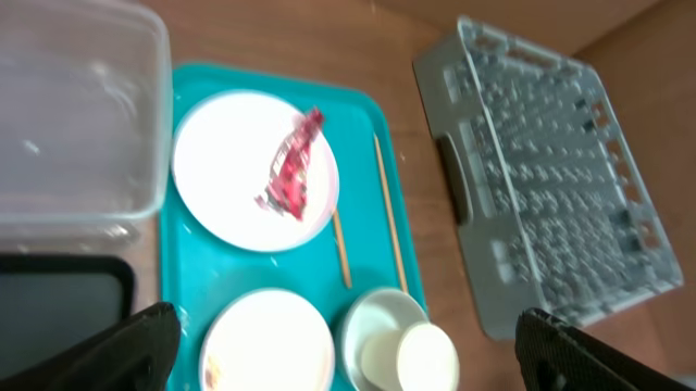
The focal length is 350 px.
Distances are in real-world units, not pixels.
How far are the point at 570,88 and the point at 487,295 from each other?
0.565 meters

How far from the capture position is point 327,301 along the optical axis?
40.6cm

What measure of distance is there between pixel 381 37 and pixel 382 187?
28.7cm

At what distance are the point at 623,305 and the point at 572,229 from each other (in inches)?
6.38

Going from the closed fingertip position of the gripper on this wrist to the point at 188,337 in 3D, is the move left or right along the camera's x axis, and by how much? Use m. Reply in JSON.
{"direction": "left", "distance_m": 0.147}

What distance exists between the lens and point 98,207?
1.045ft

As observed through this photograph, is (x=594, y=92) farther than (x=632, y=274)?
Yes

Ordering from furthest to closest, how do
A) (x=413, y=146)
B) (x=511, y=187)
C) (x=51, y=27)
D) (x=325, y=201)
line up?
(x=413, y=146) → (x=511, y=187) → (x=325, y=201) → (x=51, y=27)

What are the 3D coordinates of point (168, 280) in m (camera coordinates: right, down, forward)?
(-0.167, 0.077, 0.324)

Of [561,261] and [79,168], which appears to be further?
[561,261]

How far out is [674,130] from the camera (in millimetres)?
753

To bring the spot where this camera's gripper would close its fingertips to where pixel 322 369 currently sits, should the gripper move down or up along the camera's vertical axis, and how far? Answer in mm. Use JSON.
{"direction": "down", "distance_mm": 133}

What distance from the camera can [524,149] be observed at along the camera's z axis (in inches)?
26.34

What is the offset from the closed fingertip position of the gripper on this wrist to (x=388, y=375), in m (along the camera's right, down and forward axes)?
(0.040, 0.141, 0.249)

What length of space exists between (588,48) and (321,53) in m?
0.773

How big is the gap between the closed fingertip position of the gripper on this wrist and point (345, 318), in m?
0.297

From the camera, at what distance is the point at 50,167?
1.017 ft

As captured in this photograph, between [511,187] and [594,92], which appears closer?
[511,187]

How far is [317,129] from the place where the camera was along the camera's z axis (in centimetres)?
42.3

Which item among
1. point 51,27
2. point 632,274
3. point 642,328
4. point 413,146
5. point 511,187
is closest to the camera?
point 51,27

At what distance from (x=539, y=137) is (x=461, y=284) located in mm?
370

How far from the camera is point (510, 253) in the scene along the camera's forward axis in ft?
1.608

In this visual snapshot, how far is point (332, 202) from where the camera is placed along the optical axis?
42.6 cm

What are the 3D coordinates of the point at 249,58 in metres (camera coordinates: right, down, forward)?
(-0.129, -0.181, 0.458)

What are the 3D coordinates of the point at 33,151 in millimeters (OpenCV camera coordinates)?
(-277, -40, 307)

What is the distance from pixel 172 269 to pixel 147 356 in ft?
0.920

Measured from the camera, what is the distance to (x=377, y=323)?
425mm
